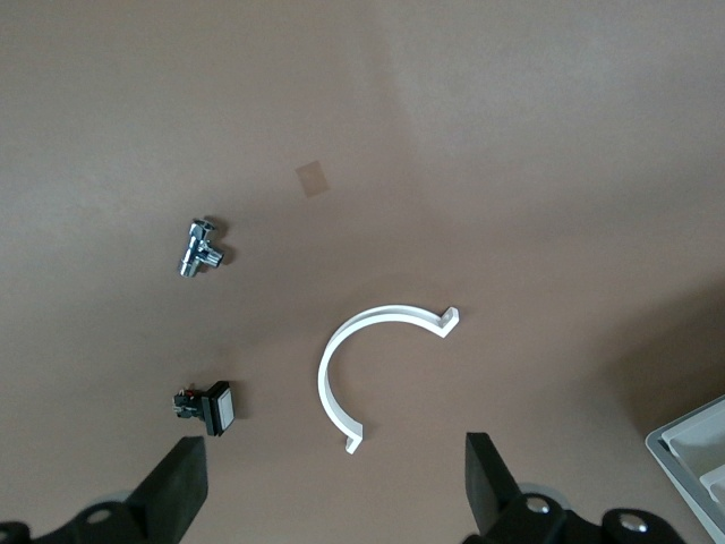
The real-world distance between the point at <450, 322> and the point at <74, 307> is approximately 40.0 cm.
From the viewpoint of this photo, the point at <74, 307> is 46.9 cm away.
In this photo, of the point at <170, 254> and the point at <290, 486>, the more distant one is the point at <290, 486>.
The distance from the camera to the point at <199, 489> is 14.5 cm.
